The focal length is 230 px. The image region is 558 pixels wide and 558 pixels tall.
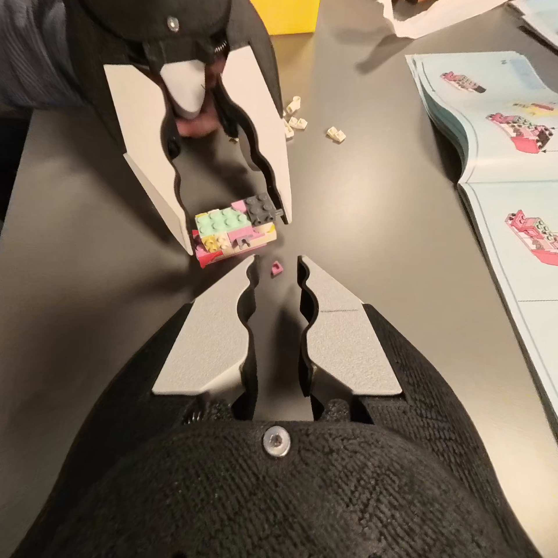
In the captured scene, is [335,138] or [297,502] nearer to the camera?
[297,502]

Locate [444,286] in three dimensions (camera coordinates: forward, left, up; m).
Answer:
(0.161, -0.114, -0.005)

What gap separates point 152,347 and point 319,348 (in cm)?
5.5

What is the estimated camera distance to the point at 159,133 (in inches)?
5.07

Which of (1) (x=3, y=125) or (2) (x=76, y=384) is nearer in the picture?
(2) (x=76, y=384)

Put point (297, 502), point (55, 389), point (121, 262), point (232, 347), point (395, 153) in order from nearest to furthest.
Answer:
point (297, 502) → point (232, 347) → point (55, 389) → point (121, 262) → point (395, 153)

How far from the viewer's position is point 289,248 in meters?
0.174

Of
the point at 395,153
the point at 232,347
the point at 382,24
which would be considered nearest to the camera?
the point at 232,347

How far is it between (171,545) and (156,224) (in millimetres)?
187

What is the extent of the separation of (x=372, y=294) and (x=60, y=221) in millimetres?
245

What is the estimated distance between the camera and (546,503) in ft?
0.381

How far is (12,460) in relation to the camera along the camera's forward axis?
0.126 meters

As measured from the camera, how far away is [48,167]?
208 millimetres

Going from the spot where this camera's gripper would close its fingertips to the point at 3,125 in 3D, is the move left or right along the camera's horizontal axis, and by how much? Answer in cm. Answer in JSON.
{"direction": "left", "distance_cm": 36.4}

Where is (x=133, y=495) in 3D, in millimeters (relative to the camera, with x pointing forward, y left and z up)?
(43, 27, -40)

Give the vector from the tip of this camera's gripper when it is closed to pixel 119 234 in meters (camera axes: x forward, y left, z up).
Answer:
(0.027, 0.123, 0.020)

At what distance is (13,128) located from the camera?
1.020ft

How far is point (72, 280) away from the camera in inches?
6.55

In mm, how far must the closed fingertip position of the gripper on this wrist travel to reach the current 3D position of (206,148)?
140

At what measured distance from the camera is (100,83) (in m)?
0.118

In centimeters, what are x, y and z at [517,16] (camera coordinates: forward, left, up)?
(29.2, -29.7, 32.8)

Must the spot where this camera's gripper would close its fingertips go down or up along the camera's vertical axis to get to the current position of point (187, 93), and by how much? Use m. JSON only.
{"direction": "up", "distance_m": 0.107}

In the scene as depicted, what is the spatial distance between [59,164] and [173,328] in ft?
0.775

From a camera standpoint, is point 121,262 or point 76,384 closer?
point 76,384

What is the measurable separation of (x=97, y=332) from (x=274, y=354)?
0.380ft

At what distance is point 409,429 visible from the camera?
0.056m

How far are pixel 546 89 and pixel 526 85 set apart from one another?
0.018 m
